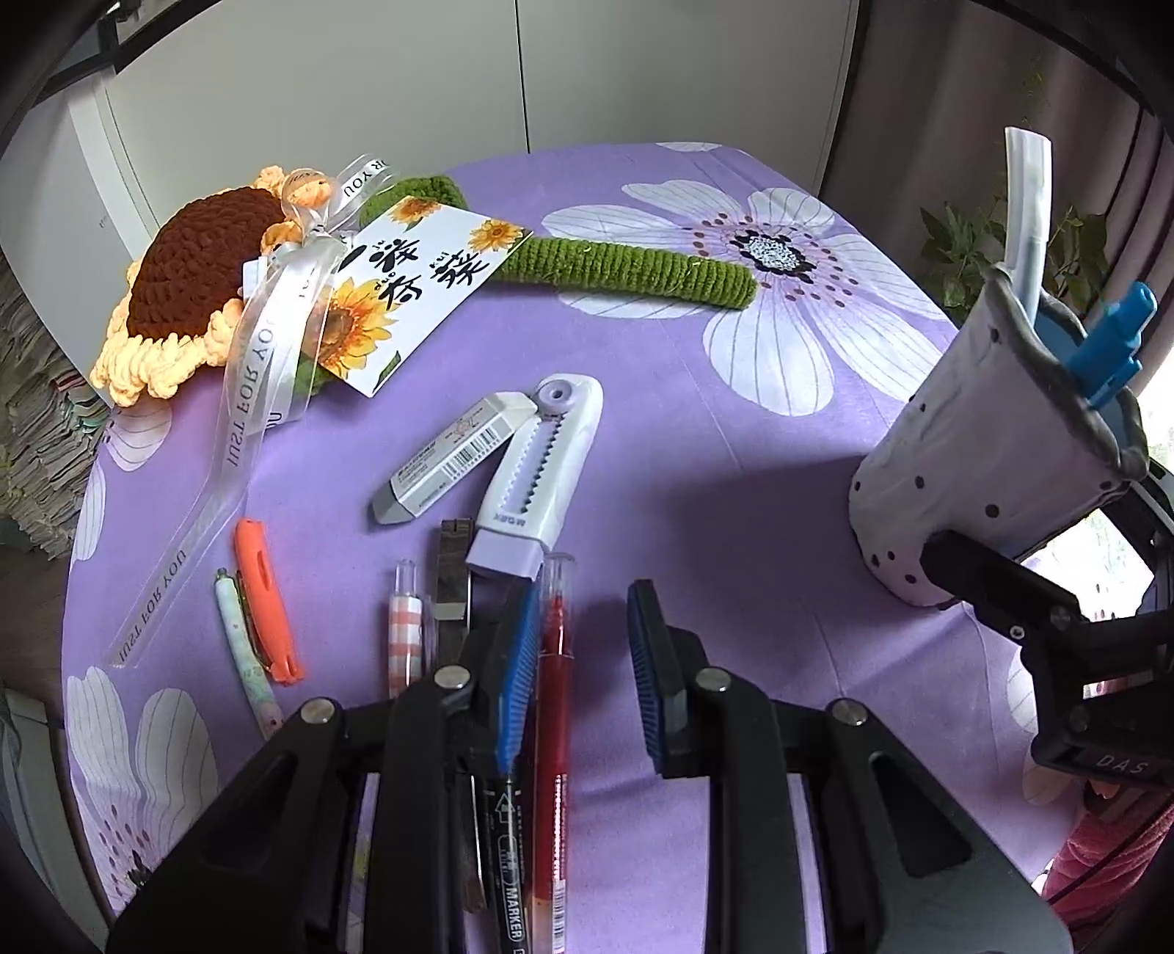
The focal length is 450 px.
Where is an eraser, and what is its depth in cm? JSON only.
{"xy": [447, 458], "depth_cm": 14.1}
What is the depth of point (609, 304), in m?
0.205
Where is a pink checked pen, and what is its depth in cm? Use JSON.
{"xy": [406, 630], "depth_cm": 11.8}
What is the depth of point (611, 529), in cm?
14.6
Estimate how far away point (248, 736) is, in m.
0.104
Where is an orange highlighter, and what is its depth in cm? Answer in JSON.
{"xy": [268, 601], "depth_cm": 12.3}
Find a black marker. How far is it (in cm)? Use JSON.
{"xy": [509, 843], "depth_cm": 9.0}
